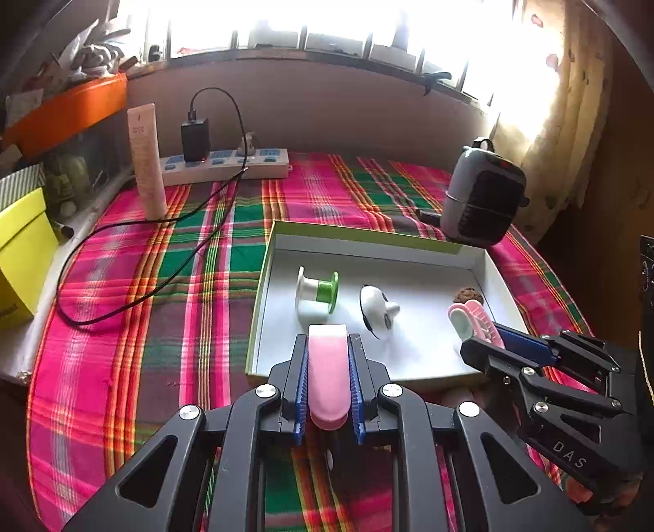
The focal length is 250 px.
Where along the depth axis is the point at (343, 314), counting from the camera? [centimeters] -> about 20.9 centimeters
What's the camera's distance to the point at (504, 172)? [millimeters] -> about 238 millimeters
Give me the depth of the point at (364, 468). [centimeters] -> about 11.0 centimeters
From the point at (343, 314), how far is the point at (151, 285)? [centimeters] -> about 18.2 centimeters
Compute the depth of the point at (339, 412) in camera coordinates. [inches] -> about 3.5 inches
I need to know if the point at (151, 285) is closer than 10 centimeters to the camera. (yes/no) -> no
